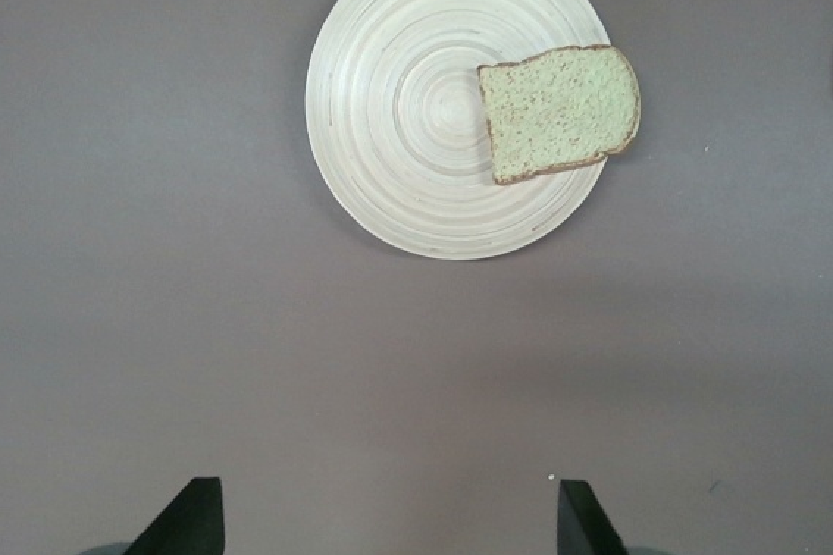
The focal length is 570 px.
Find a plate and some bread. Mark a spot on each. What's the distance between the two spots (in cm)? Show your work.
Plate: pixel (394, 116), depth ≈ 57.9 cm
Bread: pixel (557, 112), depth ≈ 53.9 cm
Difference in the image plane ≈ 15.7 cm
Depth difference = 57.9 - 53.9 = 4.0 cm
Total distance = sqrt(difference in the image plane^2 + depth difference^2) = sqrt(15.7^2 + 4.0^2) = 16.2 cm
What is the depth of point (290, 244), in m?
0.61
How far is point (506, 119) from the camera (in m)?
0.56
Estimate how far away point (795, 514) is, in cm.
65.6
